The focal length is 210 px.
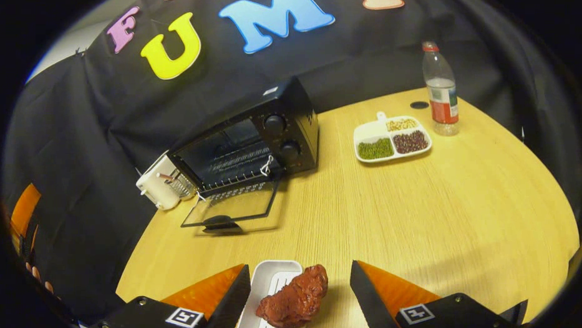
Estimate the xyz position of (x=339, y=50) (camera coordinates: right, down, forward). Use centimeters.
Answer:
(15.0, -42.0, 53.8)

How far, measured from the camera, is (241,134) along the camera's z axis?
23.07 inches

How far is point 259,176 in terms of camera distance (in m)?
0.41

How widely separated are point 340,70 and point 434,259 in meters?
0.63

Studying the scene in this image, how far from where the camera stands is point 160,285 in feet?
1.01

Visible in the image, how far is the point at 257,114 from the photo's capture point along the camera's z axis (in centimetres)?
34.6

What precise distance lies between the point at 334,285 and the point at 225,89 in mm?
757

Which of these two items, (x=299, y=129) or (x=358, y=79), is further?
(x=358, y=79)

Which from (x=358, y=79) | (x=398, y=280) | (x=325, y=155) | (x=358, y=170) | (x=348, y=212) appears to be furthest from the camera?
(x=358, y=79)

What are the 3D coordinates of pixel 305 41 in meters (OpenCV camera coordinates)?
(0.042, -0.459, 0.541)

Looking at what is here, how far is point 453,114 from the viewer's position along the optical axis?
0.28m

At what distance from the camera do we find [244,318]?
0.16 meters

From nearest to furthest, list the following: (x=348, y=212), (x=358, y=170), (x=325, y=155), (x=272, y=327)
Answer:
(x=272, y=327), (x=348, y=212), (x=358, y=170), (x=325, y=155)

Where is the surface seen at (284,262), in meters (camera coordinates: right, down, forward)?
(-0.009, 0.131, 0.210)

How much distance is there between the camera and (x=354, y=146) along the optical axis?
0.43 m

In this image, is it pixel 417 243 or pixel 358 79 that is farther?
pixel 358 79

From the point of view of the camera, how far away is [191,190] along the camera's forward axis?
0.61m

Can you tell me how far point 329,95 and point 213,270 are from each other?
2.143ft

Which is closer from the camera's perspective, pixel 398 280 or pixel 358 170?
pixel 398 280

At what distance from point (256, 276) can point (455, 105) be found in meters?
0.46

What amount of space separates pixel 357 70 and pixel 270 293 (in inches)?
27.21

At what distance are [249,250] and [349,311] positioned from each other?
0.20m

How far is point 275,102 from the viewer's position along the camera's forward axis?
0.33m
